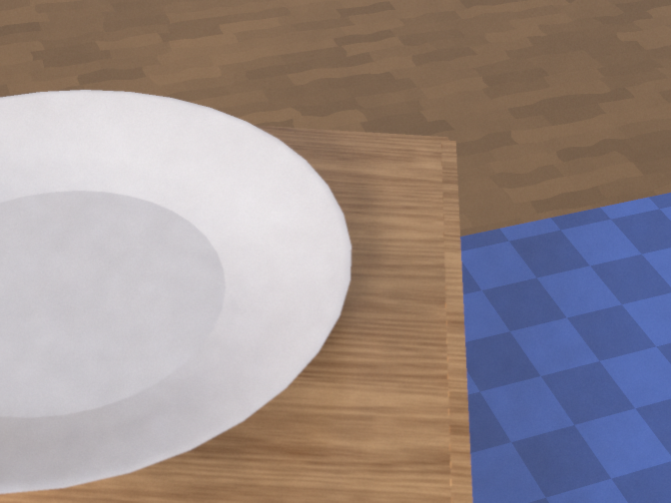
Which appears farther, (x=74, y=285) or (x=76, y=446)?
(x=74, y=285)

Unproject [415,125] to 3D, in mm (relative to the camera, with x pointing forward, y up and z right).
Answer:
(2686, 311, 198)

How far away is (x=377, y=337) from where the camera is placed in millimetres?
407

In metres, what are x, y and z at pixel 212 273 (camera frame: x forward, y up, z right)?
(0.425, -0.009, -0.048)

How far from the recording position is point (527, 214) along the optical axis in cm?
242.5

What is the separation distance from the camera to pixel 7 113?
18.73 inches

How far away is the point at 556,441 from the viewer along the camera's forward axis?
0.732m

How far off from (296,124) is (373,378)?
231.1 cm

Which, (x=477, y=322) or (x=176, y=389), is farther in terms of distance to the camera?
(x=477, y=322)

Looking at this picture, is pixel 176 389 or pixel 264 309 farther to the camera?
pixel 264 309

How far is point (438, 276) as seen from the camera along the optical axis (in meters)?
0.435

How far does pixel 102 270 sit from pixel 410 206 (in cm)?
13.4

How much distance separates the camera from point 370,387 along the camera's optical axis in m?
0.387

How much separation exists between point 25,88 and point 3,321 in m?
2.485

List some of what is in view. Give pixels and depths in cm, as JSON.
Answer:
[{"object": "plate", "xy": [93, 285], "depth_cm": 41.8}]

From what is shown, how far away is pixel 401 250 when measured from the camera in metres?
0.447

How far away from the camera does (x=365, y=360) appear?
0.397m

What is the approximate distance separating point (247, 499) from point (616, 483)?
0.422m
